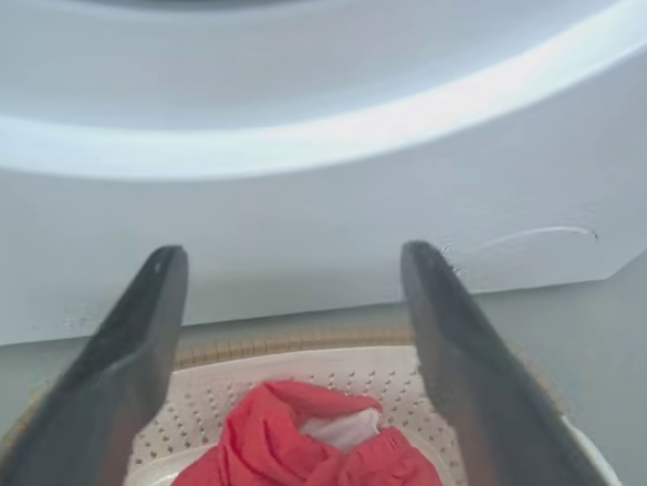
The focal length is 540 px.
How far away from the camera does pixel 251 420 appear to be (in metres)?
0.319

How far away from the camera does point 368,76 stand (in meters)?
0.232

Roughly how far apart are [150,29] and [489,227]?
0.730 ft

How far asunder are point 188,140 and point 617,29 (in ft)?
0.606

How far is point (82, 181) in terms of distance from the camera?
0.782 ft

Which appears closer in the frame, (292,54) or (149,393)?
(149,393)

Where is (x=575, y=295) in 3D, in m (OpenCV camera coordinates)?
(0.222, 0.046, 0.487)

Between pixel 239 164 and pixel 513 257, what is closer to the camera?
pixel 239 164

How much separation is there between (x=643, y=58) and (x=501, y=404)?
7.91 inches

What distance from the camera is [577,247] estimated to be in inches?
14.95

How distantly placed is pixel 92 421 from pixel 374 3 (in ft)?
0.586

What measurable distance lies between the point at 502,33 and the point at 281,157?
107 millimetres

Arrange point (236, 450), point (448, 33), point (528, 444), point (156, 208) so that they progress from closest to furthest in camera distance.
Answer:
point (528, 444) < point (448, 33) < point (156, 208) < point (236, 450)

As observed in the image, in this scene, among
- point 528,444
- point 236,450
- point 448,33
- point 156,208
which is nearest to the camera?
point 528,444

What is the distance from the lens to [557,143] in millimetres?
261

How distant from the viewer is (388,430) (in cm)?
32.9

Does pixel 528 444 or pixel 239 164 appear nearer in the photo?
pixel 528 444

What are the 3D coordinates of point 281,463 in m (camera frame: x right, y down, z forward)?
(-0.024, 0.123, 0.307)

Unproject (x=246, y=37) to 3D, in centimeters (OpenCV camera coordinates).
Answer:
(-3.0, -7.9, 20.7)

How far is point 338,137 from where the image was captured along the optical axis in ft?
0.819

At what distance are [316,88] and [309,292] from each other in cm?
18.3

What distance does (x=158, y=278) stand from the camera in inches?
3.83

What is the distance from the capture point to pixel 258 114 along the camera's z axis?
9.51 inches
